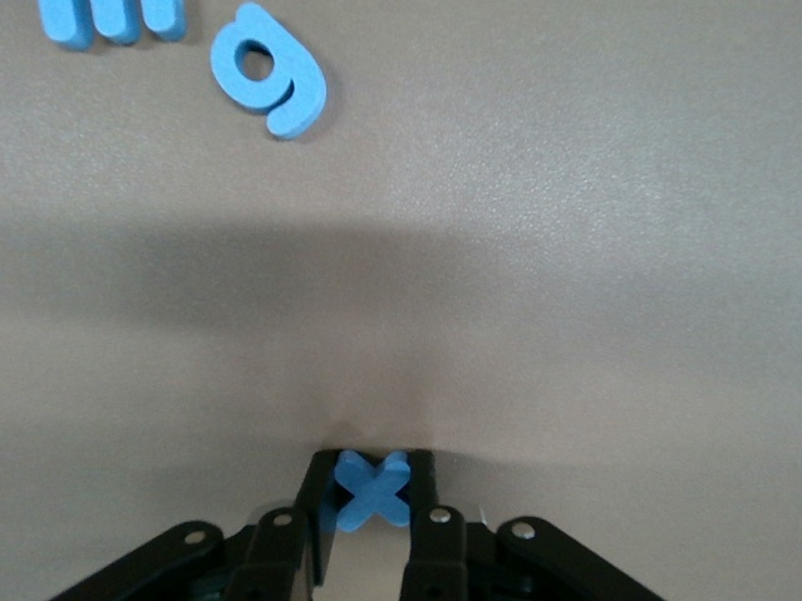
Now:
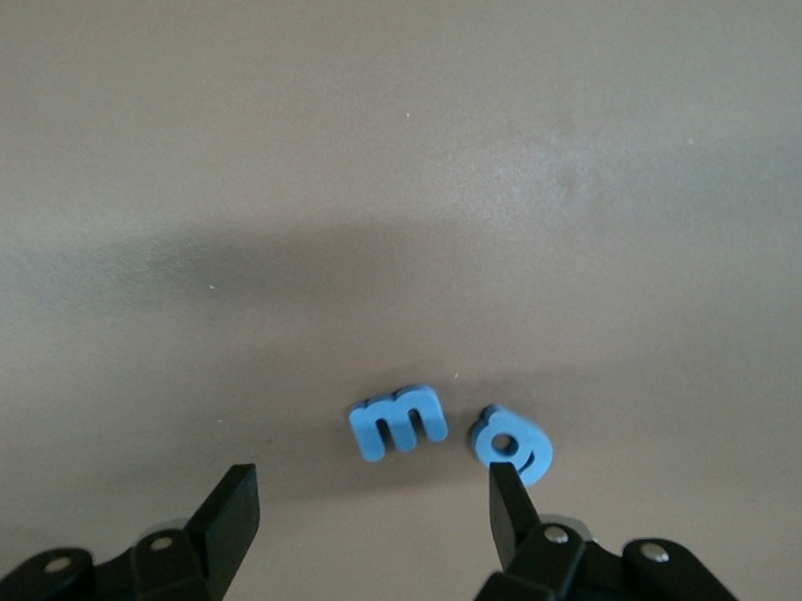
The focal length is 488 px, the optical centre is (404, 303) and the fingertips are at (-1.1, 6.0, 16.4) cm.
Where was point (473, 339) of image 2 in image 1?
out of view
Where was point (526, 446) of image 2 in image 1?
[285, 69]
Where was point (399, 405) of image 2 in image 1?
out of view
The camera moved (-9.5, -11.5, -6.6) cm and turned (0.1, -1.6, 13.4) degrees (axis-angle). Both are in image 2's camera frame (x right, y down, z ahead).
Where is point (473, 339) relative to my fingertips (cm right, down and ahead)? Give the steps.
Same point in image 1: out of view, so can't triangulate
Depth by eye: about 20.1 cm
Right of the camera = (x - centre x) * depth / focal length = (473 - 404) * 20.1 / 488 = 2.8 cm
Down from the camera = (y - centre y) * depth / focal length = (339 - 303) * 20.1 / 488 = 1.5 cm
From the fingertips = (right, down, depth) - fingertips = (2.8, 1.5, 20.1) - (-1.1, 6.0, 16.4) = (3.9, -4.5, 3.7) cm
Is that point where the fingertips would close? no
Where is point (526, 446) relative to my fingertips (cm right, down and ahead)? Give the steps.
Same point in image 1: (285, 69)
Lens distortion: small
With the camera's turn undone = (285, 69) rotated by (-0.1, 1.6, -13.4) degrees = (249, 104)
Parallax in y = 104 - 446 = -342 px
Pixels from centre = 104 - 303 = -199 px
Depth = (focal length * move down - pixels from centre * move ahead) / parallax = (488 * (-11.5) - (-199) * (-6.6)) / (-342) = (-5612 - 1313.4) / (-342) = -6925.4 / (-342) = 20.2 cm
Right of the camera = (x - centre x) * depth / focal length = (526 - 404) * 20.2 / 488 = 5.0 cm
Down from the camera = (y - centre y) * depth / focal length = (446 - 303) * 20.2 / 488 = 5.9 cm
From the fingertips = (right, down, depth) - fingertips = (5.0, 5.9, 20.2) - (-1.1, 6.0, 16.4) = (6.1, -0.1, 3.8) cm
Is that point where the fingertips would close? no
